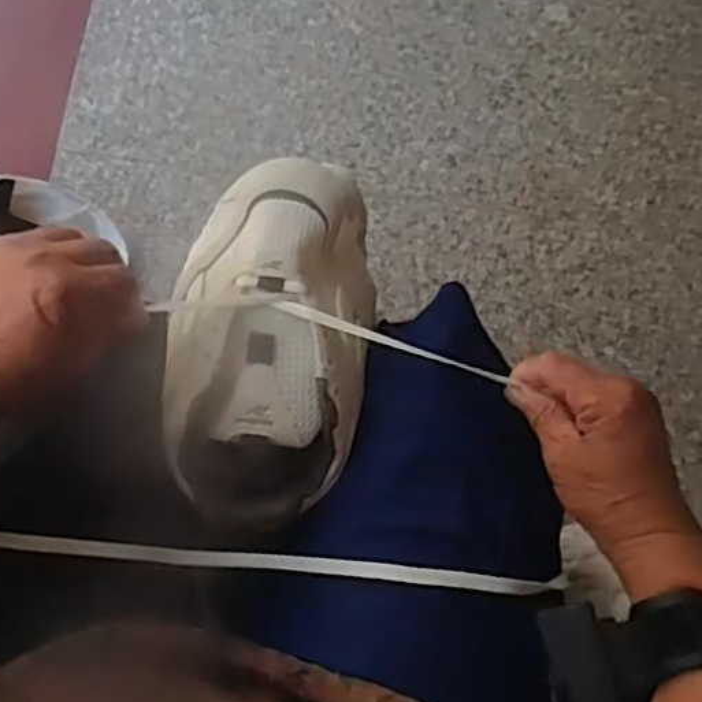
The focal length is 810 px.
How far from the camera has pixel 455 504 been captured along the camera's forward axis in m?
0.475

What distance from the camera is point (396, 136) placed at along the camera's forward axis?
3.535 feet

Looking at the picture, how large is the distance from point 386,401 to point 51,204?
1.856 feet

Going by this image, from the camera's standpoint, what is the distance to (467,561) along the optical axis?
0.466 meters

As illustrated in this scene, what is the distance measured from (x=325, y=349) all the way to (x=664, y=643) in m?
0.222

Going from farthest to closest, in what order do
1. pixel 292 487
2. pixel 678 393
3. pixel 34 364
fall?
1. pixel 678 393
2. pixel 292 487
3. pixel 34 364

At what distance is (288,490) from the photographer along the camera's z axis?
1.559 feet

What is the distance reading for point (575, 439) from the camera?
1.433ft

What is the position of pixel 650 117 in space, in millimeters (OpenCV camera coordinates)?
(393, -311, 1137)

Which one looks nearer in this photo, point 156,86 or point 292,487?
point 292,487

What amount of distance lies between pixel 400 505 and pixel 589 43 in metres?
0.915

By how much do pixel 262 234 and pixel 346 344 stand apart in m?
0.084

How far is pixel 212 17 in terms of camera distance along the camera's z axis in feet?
3.600

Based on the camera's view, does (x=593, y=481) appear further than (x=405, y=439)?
No

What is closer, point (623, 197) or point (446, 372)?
point (446, 372)

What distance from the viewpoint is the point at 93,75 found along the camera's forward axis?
1039 mm

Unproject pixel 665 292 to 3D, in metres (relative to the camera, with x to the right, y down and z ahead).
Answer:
(0.383, -0.072, 1.054)

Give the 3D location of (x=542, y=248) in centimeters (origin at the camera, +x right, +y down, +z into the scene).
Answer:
(23.4, -12.8, 104.7)

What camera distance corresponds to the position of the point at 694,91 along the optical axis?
1.179m

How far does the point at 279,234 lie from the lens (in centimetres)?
49.0

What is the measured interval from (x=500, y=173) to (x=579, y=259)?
15.1cm

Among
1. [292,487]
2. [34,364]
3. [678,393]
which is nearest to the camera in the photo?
[34,364]

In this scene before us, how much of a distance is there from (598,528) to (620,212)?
740 mm
